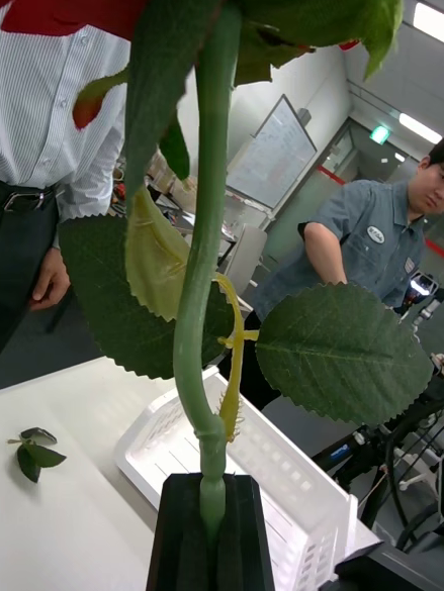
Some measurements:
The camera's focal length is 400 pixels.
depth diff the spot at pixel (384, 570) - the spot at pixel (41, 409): -41 centimetres
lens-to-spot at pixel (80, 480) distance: 56 centimetres
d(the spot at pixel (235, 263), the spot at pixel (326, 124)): 416 centimetres
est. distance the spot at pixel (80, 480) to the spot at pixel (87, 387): 19 centimetres
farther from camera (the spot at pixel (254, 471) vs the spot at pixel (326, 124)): the spot at pixel (326, 124)
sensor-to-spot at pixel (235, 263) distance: 201 centimetres
